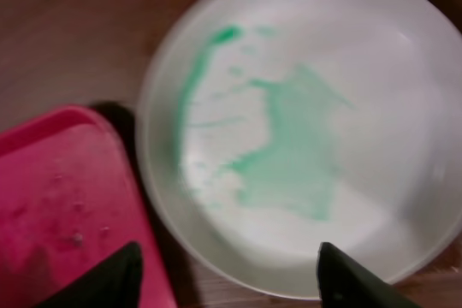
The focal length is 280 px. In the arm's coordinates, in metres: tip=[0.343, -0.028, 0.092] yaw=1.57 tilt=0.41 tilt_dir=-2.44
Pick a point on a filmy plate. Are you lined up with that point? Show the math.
Filmy plate: pixel (315, 132)
Spot straight below the gripper: (270, 186)
Error right in the image: about 0.029 m
Error up in the image: about 0.038 m
Image right, in the arm's axes = (cos(yaw), sin(yaw)) = (cos(1.57), sin(1.57)) = (0.001, 1.000)
Image up, in the arm's axes = (-sin(yaw), cos(yaw)) = (-1.000, 0.001)
Move = error right * image right + error up * image up = 0.029 * (0.001, 1.000) + 0.038 * (-1.000, 0.001) = (-0.038, 0.029) m
Target = tip + move = (0.343, -0.028) + (-0.038, 0.029) = (0.305, 0.001) m
Length of the move = sqrt((-0.038)^2 + 0.029^2) = 0.048 m
Lined up (within 0.02 m)? 0.048 >= 0.02, so no
